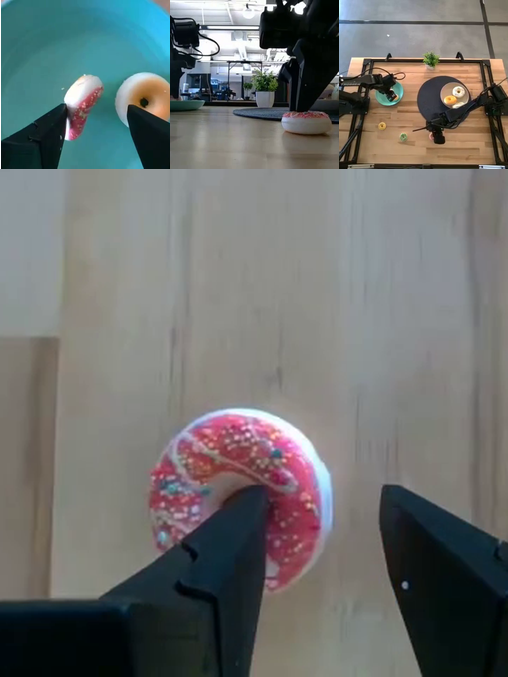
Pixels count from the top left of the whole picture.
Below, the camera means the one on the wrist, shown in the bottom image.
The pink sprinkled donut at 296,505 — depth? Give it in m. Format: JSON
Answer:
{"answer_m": 0.109}
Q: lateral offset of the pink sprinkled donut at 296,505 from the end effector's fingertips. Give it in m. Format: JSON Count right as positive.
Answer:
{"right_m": -0.008}
